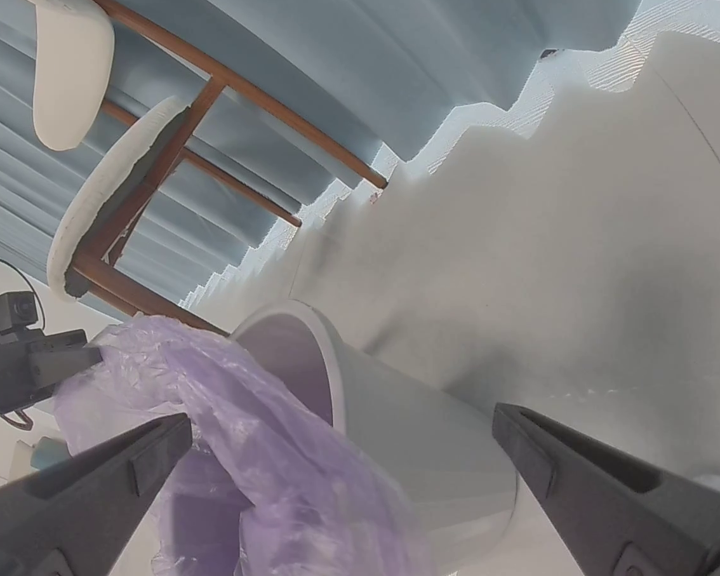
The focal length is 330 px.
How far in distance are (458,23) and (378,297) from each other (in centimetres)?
41.6

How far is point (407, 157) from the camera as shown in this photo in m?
0.581

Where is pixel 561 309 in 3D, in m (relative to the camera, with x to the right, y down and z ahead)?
(0.202, 0.024, 0.302)

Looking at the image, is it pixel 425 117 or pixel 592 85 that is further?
pixel 425 117

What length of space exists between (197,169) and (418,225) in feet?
2.022

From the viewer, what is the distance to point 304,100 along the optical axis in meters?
0.530

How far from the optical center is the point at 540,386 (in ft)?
0.952

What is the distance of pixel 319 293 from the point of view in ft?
2.241

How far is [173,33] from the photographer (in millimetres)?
390

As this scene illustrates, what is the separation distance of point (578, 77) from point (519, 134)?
0.417 ft

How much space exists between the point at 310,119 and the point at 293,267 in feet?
1.250

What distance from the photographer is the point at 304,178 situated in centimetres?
77.6

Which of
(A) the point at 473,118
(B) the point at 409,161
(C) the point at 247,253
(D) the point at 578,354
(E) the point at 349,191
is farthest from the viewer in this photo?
(C) the point at 247,253

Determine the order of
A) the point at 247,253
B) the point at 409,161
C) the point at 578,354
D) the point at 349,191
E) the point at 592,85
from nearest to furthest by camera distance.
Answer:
the point at 578,354
the point at 592,85
the point at 409,161
the point at 349,191
the point at 247,253

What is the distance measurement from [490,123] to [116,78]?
0.768 metres

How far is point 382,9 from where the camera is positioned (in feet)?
1.268

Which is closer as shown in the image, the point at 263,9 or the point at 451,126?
the point at 263,9

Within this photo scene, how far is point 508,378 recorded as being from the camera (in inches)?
12.54

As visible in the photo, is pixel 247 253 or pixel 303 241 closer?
pixel 303 241

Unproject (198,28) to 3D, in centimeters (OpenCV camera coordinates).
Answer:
(-26.1, -41.5, 40.1)

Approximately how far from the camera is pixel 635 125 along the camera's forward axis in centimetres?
28.7

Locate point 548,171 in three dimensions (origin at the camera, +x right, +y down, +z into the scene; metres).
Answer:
(0.241, -0.144, 0.370)

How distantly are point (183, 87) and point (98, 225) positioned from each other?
41.7 centimetres
